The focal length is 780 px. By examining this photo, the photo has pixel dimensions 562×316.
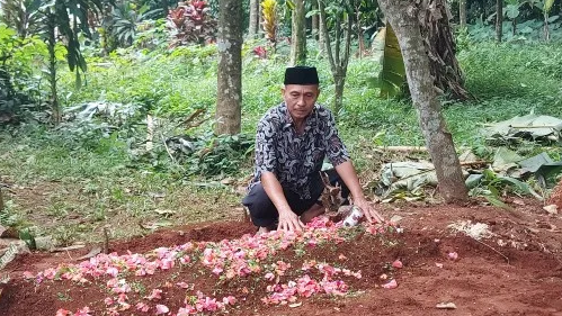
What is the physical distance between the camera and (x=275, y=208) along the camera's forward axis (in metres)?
5.14

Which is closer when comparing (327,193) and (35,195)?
(327,193)

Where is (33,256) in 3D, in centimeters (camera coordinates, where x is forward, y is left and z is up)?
(532, 168, -67)

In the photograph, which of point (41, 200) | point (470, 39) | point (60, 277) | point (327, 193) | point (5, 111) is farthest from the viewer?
point (470, 39)

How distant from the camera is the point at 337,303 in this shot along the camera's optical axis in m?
3.79

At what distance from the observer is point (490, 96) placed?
10.7 m

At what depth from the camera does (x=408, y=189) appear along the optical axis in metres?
6.70

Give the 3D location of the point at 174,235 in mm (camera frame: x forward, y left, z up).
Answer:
(5765, 790, -574)

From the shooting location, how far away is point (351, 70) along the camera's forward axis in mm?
13505

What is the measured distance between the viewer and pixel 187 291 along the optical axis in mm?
3836

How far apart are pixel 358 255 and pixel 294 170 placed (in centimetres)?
119

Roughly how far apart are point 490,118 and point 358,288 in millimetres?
5835

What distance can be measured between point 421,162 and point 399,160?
1.71 feet

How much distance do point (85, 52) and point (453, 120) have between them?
9.73 m

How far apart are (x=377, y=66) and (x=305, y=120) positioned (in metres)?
8.26

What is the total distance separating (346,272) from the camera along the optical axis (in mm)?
4087

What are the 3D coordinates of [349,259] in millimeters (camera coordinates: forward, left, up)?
(4200, -371, -548)

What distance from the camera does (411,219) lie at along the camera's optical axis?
5.32 meters

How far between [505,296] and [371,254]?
80 centimetres

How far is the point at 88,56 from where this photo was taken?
15.9m

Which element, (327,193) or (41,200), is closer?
(327,193)

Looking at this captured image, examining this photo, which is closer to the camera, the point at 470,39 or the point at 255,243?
the point at 255,243

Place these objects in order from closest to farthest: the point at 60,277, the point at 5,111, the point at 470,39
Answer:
the point at 60,277 < the point at 5,111 < the point at 470,39
